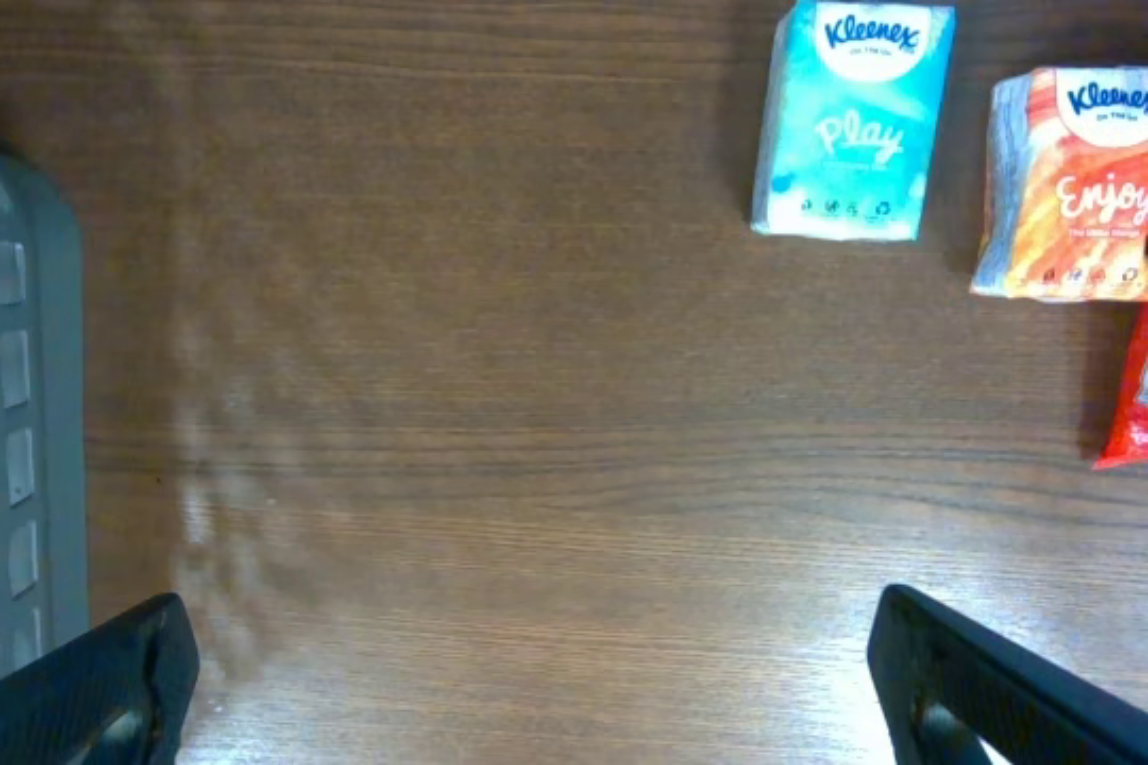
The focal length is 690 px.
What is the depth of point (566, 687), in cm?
30.8
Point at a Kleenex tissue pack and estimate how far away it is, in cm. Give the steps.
Pixel: (859, 54)
Endpoints: (765, 108), (934, 131)
Apparent size = √((934 - 765)² + (131 - 108)²) = 171 px
True size ≈ 5.6 cm
Depth = focal length × true size / apparent size = 690 × 5.6 / 171 = 22.6 cm
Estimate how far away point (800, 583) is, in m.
0.290
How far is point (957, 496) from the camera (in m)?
0.278
